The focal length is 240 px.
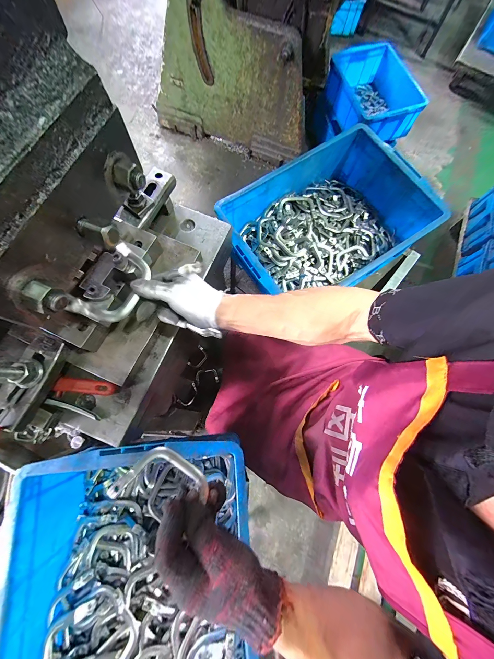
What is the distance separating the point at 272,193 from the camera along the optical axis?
66.6cm

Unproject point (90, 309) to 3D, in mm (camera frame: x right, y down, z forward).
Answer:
(-204, -26, 307)

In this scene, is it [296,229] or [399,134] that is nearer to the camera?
[296,229]

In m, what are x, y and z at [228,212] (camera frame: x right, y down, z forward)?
(-0.048, -0.301, 0.608)

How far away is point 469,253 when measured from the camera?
3.679ft

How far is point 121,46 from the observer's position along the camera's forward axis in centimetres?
174.4

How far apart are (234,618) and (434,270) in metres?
1.588

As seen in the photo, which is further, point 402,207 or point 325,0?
point 325,0

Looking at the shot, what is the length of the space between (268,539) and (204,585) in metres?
1.038

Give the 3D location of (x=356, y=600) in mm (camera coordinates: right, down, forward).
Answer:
(135, 333, 290)

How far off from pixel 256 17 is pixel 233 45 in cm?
14.3

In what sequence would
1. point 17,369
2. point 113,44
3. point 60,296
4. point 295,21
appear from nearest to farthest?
point 60,296 → point 17,369 → point 295,21 → point 113,44

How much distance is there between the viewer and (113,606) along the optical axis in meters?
0.387

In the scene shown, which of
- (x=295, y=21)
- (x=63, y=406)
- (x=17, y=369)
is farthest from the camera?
(x=295, y=21)

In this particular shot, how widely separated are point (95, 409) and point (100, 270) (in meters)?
0.219

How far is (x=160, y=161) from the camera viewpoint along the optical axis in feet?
4.919

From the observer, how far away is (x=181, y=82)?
4.178ft

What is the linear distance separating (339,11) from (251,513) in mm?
2851

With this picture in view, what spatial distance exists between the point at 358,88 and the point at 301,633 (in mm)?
2120

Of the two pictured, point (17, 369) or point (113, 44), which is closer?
point (17, 369)

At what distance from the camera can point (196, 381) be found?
114.8 centimetres

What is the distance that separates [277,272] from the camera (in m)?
0.667

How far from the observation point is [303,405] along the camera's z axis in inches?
20.30
